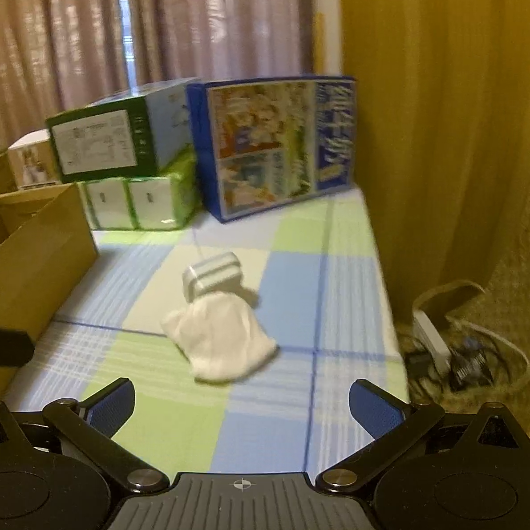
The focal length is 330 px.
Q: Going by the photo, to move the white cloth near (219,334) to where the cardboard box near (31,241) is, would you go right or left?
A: Left.
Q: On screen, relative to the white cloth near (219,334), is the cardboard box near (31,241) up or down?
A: Up.
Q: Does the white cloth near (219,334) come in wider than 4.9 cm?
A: Yes.
